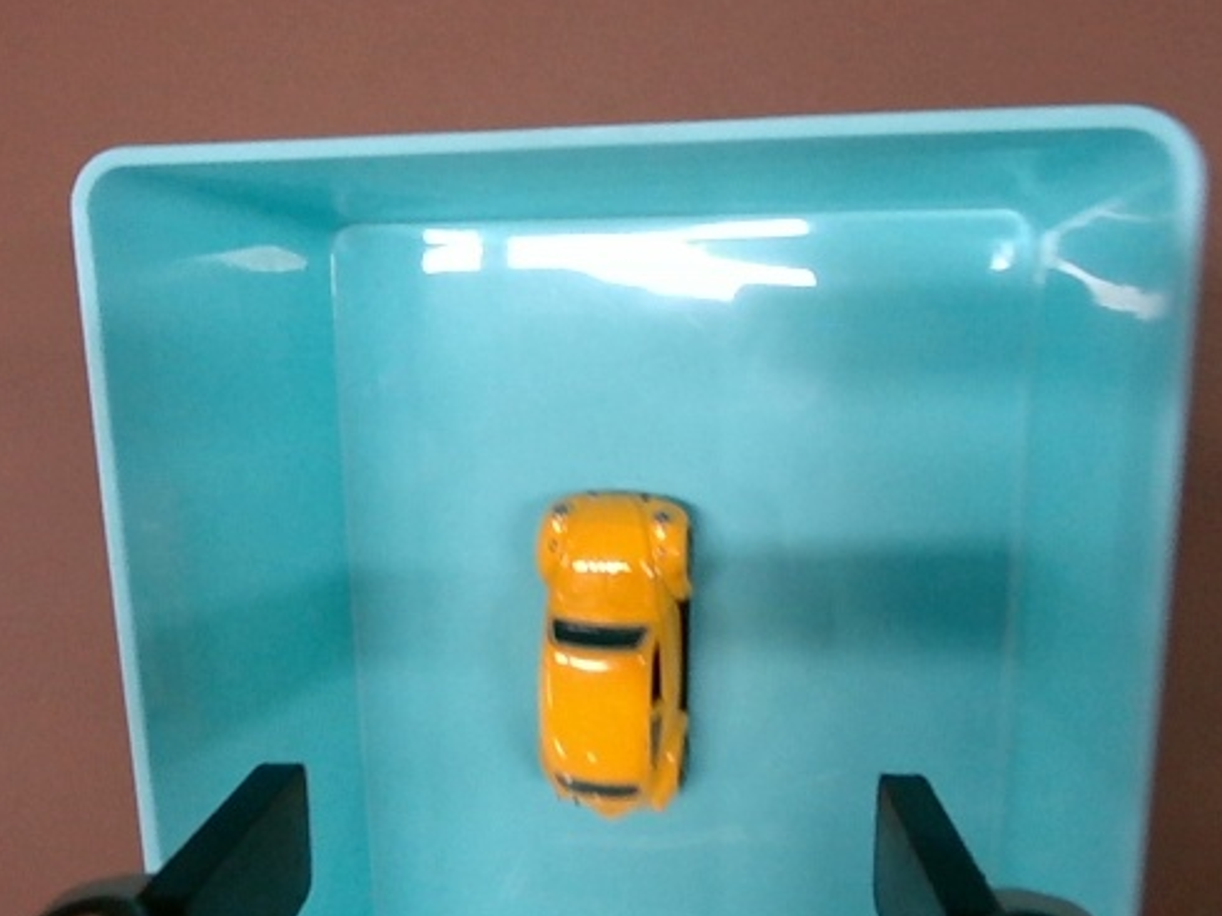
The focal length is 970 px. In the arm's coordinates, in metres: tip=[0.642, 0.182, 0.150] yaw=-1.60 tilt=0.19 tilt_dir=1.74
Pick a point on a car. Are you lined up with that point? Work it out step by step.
Car: pixel (615, 653)
Going straight down, the gripper lands at: (713, 595)
Error right in the picture ≈ -0.023 m
Error up in the picture ≈ -0.008 m
Picture right, in the arm's axes = (cos(yaw), sin(yaw)) = (cos(-1.60), sin(-1.60)) = (-0.029, -1.000)
Picture up, in the arm's axes = (-sin(yaw), cos(yaw)) = (1.000, -0.029)
Move = error right × picture right + error up × picture up = -0.023 × (-0.029, -1.000) + (-0.008) × (1.000, -0.029) = (-0.007, 0.023) m
Goal = tip + move = (0.642, 0.182) + (-0.007, 0.023) = (0.635, 0.205) m
Distance to move = √((-0.007)² + 0.023²) = 0.024 m
Lined up (within 0.02 m)? 0.024 ≥ 0.02, so no
